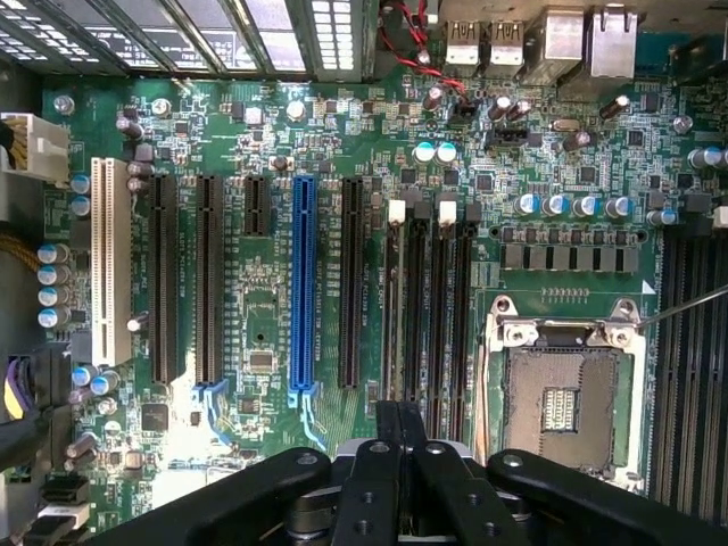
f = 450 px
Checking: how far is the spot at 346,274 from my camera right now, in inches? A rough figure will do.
about 8 in
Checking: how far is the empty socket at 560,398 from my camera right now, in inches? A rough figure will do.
about 8 in
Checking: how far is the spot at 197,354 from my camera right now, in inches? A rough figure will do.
about 8 in
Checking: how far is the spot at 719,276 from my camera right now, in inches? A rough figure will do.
about 8 in
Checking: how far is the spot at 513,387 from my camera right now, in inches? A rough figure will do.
about 8 in
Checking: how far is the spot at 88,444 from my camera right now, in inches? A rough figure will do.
about 8 in
